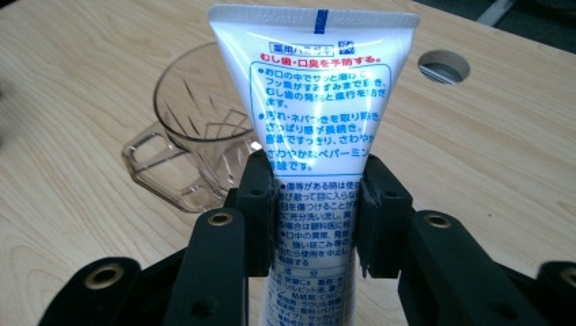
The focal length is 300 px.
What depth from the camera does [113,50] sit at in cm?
35.3

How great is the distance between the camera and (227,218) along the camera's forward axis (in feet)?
0.240

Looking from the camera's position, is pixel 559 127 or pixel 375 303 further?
pixel 559 127

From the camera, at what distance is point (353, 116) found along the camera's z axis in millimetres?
83

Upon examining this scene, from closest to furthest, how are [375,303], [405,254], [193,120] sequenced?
[405,254] → [375,303] → [193,120]

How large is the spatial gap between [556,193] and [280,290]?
24.2cm

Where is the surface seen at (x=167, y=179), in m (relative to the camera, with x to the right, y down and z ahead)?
(-0.103, 0.015, 0.254)

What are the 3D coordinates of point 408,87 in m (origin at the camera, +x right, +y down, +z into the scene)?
(0.117, -0.073, 0.286)

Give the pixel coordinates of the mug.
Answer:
[197, 136]

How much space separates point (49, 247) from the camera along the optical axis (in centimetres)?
23.1

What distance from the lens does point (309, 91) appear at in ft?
0.268

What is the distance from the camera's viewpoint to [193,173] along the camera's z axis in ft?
0.837

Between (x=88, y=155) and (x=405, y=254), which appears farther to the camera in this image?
(x=88, y=155)

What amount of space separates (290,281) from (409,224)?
4.1cm

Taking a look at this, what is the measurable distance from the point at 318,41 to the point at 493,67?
11.67 inches

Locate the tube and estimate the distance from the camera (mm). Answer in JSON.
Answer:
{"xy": [315, 122], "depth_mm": 83}

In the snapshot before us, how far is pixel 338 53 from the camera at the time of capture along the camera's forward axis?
79 millimetres

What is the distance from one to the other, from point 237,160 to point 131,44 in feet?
0.942

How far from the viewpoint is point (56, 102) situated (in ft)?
1.034
